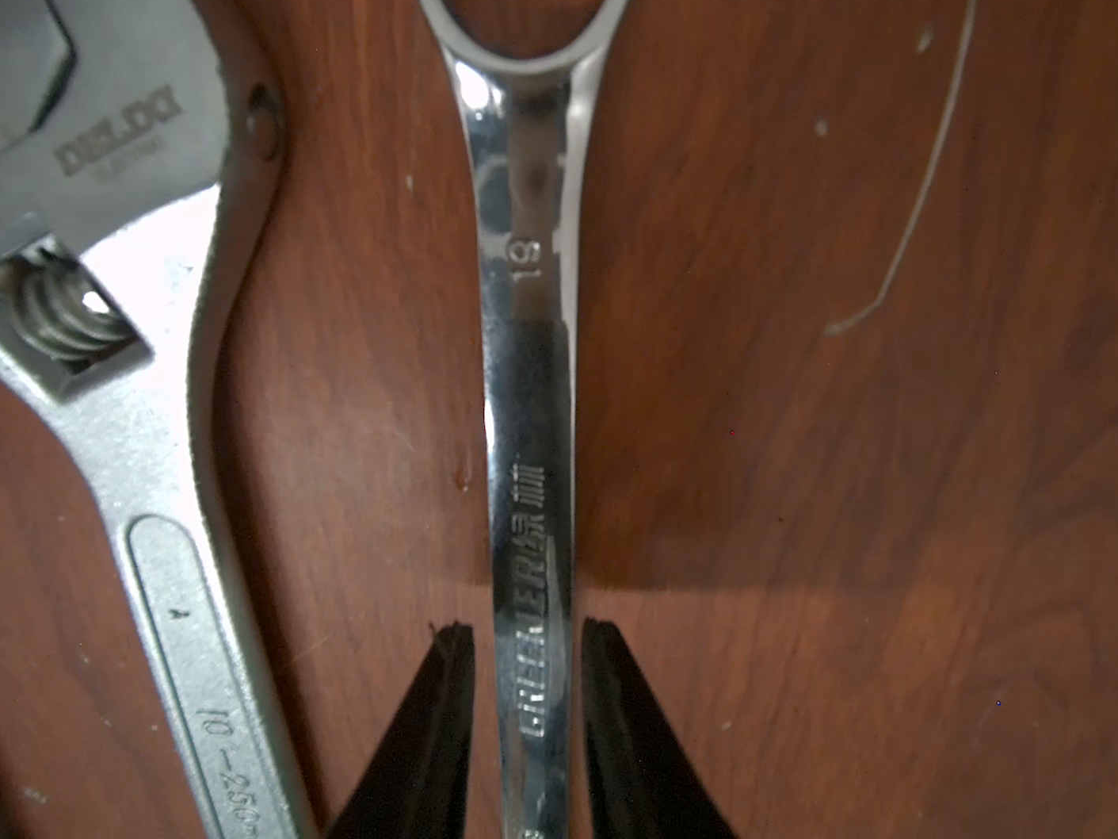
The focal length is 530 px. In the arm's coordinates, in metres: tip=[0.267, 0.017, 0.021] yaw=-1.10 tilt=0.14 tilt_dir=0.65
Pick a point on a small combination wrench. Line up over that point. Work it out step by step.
Small combination wrench: at (528, 383)
Where the gripper would land: (542, 662)
Error right in the image ≈ -0.003 m
Error up in the image ≈ 0.049 m
Image right, in the arm's axes = (cos(yaw), sin(yaw)) = (cos(-1.10), sin(-1.10)) = (0.454, -0.891)
Image up, in the arm's axes = (-sin(yaw), cos(yaw)) = (0.891, 0.454)
Move = error right × image right + error up × image up = -0.003 × (0.454, -0.891) + 0.049 × (0.891, 0.454) = (0.042, 0.025) m
New position = tip + move = (0.267, 0.017) + (0.042, 0.025) = (0.309, 0.042) m
Length of the move = √(0.042² + 0.025²) = 0.049 m
Already lined up (within 0.02 m)? 0.049 ≥ 0.02, so no
